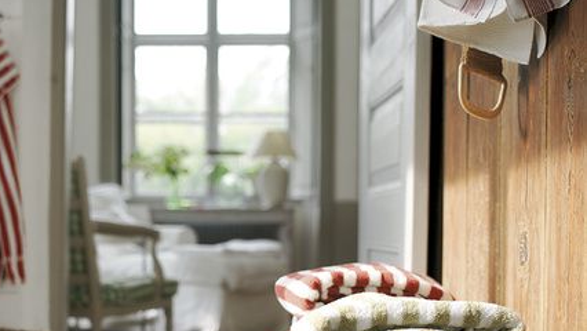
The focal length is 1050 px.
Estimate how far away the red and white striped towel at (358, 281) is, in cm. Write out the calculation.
Edges: (277, 299), (437, 282)
Physical size ≈ 29.3 cm
Apparent size = √((437 − 277)² + (299 − 282)²) = 161 px
Depth = focal length × physical size / apparent size = 1050 × 29.3 / 161 = 191.1 cm
